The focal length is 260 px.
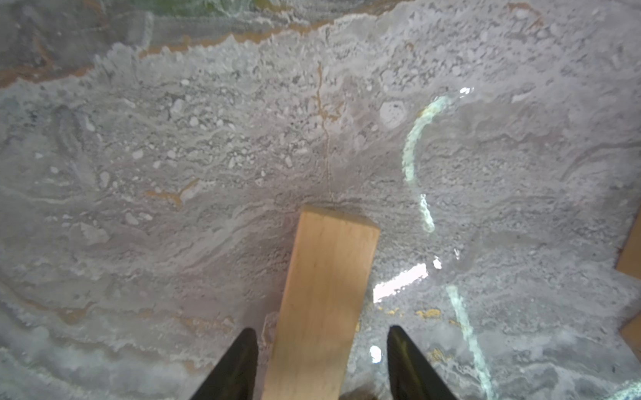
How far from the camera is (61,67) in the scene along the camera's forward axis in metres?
0.09

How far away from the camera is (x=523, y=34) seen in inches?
3.87

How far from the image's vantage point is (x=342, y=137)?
0.331ft

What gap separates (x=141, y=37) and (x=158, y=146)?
3.6 centimetres

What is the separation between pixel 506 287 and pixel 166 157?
0.15 meters

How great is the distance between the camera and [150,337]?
10.9cm

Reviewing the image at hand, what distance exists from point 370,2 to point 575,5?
0.266 ft

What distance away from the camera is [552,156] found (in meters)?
0.11

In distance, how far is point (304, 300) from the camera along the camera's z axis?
96 mm

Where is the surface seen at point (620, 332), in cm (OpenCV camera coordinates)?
(14.1, 5.8, 12.1)

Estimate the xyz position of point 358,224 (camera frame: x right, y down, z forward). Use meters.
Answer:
(0.014, 0.008, 0.093)

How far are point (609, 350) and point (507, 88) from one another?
12.7 centimetres

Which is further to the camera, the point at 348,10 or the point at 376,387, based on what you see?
the point at 376,387

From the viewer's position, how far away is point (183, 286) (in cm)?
10.7

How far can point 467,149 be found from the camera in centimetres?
10.4

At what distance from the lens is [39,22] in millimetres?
89

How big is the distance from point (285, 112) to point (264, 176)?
0.080 ft

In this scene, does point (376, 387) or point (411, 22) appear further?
point (376, 387)

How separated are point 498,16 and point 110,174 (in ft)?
0.52

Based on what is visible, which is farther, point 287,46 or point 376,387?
point 376,387

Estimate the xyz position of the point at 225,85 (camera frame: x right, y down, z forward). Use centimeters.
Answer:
(-3.5, -4.0, 9.6)
